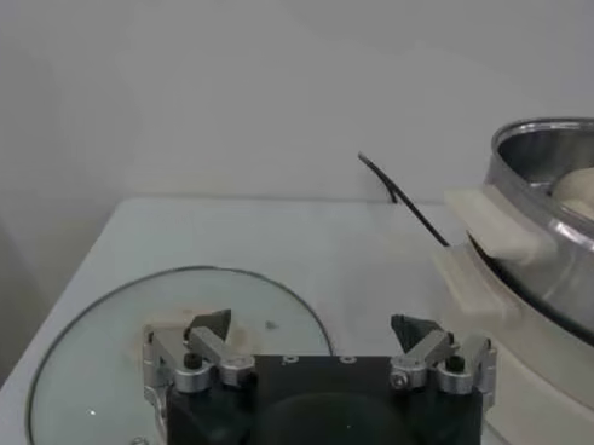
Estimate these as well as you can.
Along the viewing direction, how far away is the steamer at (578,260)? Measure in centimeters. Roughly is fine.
Approximately 25 centimeters
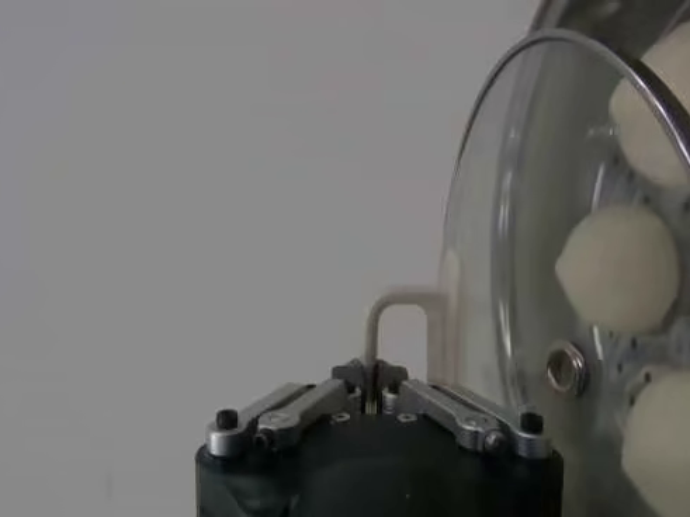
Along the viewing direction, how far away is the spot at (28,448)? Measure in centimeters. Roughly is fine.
Approximately 54 centimeters
